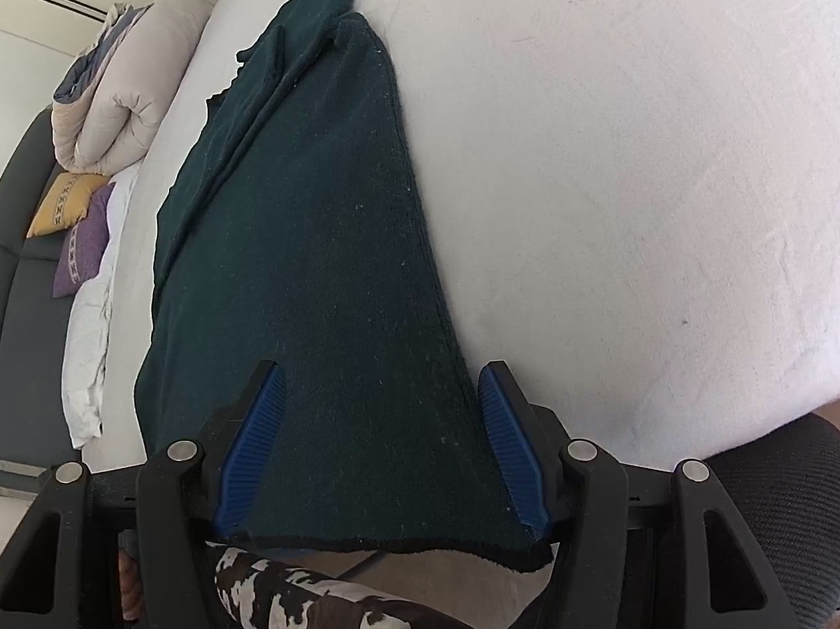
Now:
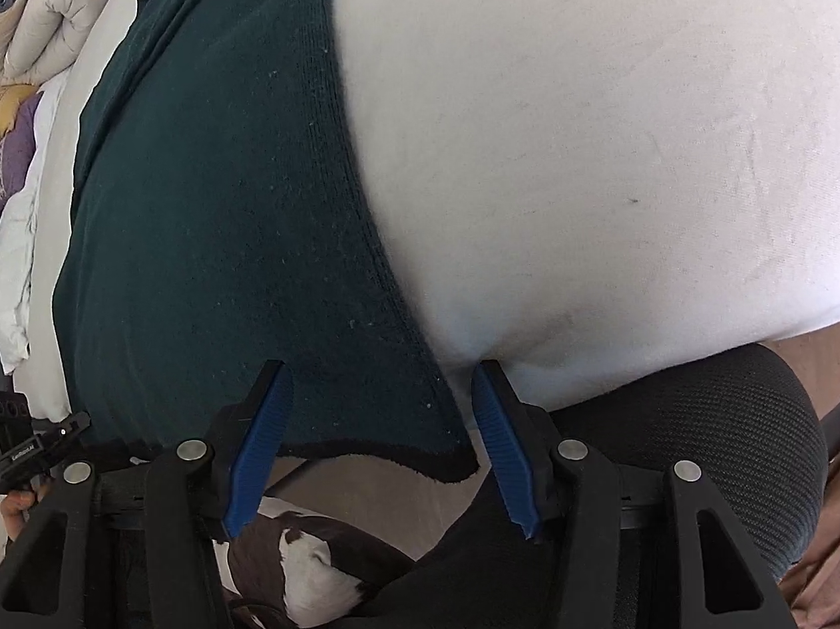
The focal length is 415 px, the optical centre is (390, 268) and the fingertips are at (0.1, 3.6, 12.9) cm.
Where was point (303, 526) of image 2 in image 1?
[386, 609]
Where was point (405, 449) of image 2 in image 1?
[486, 546]
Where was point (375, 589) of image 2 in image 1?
out of view
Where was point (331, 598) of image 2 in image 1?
out of view
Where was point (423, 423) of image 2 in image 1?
[503, 525]
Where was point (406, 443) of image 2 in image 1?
[488, 542]
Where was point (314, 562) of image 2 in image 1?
out of view
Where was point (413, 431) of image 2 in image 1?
[494, 531]
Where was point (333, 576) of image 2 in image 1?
out of view
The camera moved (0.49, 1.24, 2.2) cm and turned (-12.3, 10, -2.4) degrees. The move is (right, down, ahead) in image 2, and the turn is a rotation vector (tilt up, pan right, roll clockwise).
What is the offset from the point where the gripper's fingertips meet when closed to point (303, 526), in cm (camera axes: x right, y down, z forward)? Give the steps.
Same point in image 1: (386, 609)
Lens distortion: too large to triangulate
Estimated depth ≈ 24.2 cm
Right of the camera ≈ -6.0 cm
Down from the camera ≈ 17.9 cm
From the fingertips = (right, down, depth) - fingertips = (-6.0, 17.9, 24.2) - (0.1, 3.6, 12.9) = (-6.1, 14.3, 11.3) cm
Between the fingers? no
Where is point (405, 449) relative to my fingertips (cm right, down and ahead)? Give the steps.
Same point in image 1: (486, 546)
Lens distortion: too large to triangulate
Estimated depth ≈ 14.7 cm
Right of the camera ≈ 0.5 cm
Down from the camera ≈ 6.9 cm
From the fingertips = (right, down, depth) - fingertips = (0.5, 6.9, 14.7) - (0.1, 3.6, 12.9) = (0.4, 3.3, 1.8) cm
Between the fingers? no
